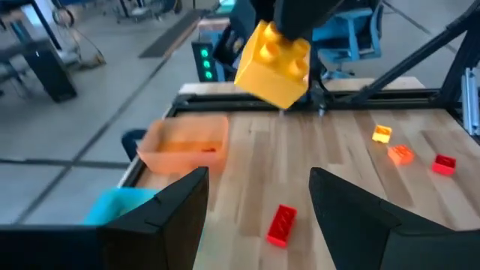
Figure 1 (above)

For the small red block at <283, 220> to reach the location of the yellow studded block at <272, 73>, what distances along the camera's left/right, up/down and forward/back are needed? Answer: 5.6 cm left, 16.8 cm up, 29.0 cm back
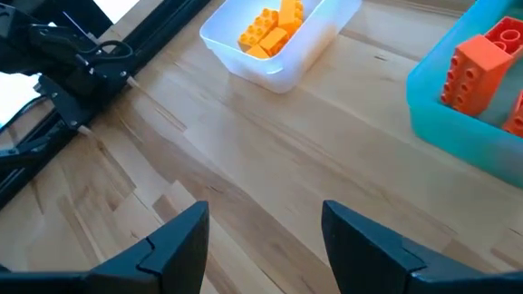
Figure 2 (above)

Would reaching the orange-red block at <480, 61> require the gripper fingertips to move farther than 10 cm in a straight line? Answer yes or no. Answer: Yes
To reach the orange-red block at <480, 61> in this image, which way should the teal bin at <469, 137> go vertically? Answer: Up
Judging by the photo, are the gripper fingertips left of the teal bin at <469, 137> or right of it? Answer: Left
